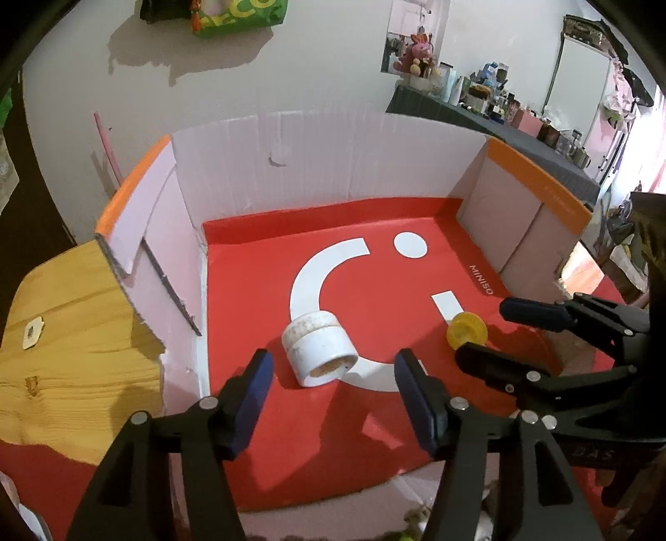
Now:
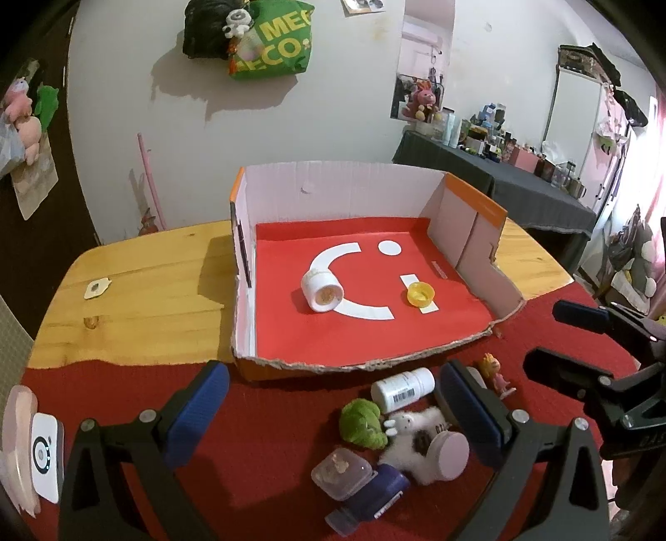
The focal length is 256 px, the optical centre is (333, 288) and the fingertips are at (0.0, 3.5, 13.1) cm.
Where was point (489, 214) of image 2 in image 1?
[562, 210]
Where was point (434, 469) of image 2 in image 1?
out of view
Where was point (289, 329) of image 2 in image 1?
[269, 419]
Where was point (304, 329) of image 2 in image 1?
[293, 420]
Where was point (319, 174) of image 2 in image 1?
[300, 134]
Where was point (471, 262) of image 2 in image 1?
[523, 271]
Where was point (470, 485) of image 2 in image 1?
out of view
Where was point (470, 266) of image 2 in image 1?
[521, 276]
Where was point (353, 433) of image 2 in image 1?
out of view
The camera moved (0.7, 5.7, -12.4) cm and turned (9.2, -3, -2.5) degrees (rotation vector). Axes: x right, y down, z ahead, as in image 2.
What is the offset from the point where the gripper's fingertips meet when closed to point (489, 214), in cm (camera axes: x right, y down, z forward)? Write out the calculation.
Match in image 1: (562, 210)
Lens distortion: too large to triangulate
Depth: about 26.0 cm
Right of the camera: about 18.9 cm
Down from the camera: about -9.0 cm
From the fingertips = (right, down, depth) - fingertips = (18.9, -9.0, 26.0) - (0.0, 3.5, 13.1) = (18.9, -12.5, 12.9) cm
Between the fingers? no
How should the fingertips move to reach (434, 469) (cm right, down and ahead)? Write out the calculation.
Match in image 1: out of view, so can't triangulate
Depth: about 14.6 cm
Right of the camera: about 7.6 cm
Down from the camera: about 13.7 cm
From the fingertips = (right, down, depth) - fingertips = (7.6, 13.7, 14.6) - (0.0, 3.5, 13.1) = (7.6, 10.2, 1.5) cm
Between the fingers? no
